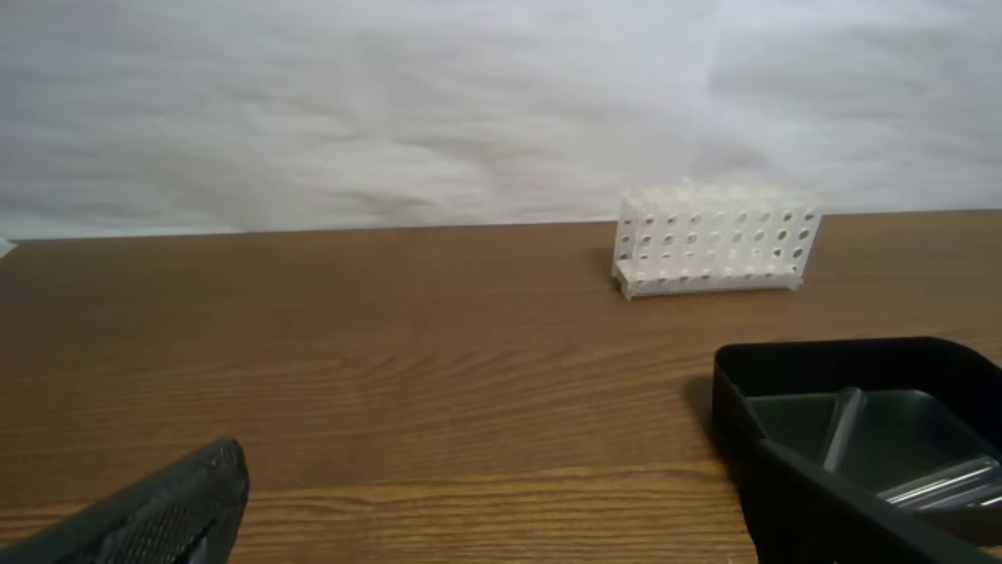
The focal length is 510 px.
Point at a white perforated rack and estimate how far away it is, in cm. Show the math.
Pixel: (708, 237)
Edges: (615, 244), (815, 232)
Apparent size = √((815 - 615)² + (244 - 232)²) = 200 px
Actual size ≈ 18.3 cm
Distance from the camera = focal length · actual size / apparent size = 510 · 18.3 / 200 = 46.7 cm
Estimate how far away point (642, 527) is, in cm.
27.5
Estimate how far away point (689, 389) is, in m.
0.373
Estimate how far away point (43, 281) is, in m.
0.518
